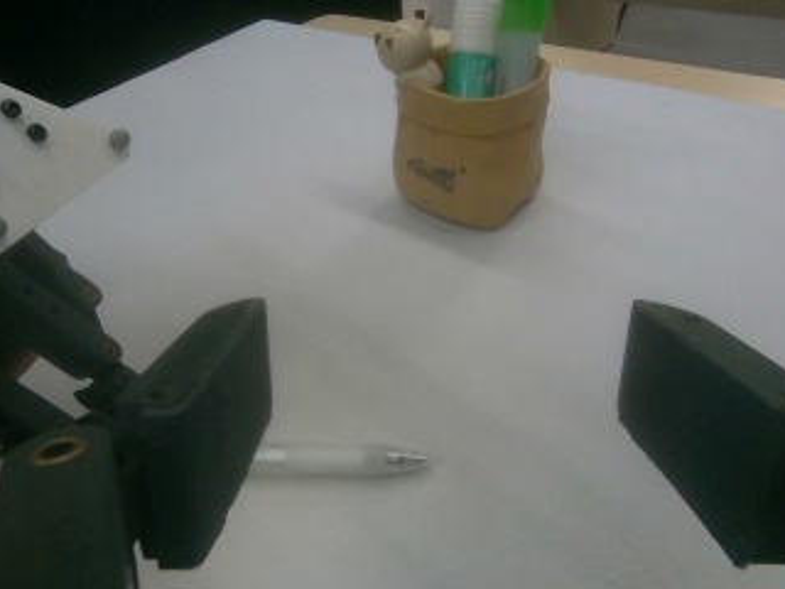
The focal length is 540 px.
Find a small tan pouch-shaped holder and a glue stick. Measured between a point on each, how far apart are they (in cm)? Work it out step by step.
Small tan pouch-shaped holder: at (467, 141), depth ≈ 26.2 cm
Glue stick: at (479, 35), depth ≈ 26.8 cm
Gap in the image plane ≈ 5.6 cm
Depth gap = 26.8 - 26.2 = 0.6 cm
Total distance = √(gap in the image plane² + depth gap²) = √(5.6² + 0.6²) = 5.6 cm
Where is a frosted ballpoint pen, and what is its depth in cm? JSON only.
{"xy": [283, 460], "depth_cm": 20.6}
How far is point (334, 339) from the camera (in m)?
0.253
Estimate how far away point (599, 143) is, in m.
0.351
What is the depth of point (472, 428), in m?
0.212
